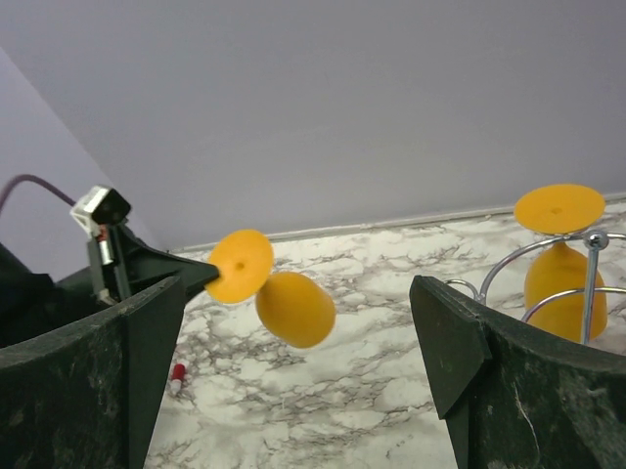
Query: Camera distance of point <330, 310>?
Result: Looking through the camera, point <330, 310> is about 46.0 cm away.
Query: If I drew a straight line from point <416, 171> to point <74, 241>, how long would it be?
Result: Measured point to point, point <416, 171> and point <74, 241> are 79.8 cm apart.
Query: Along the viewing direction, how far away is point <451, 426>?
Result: Along the camera's viewing axis, point <451, 426> is 10.9 cm out.
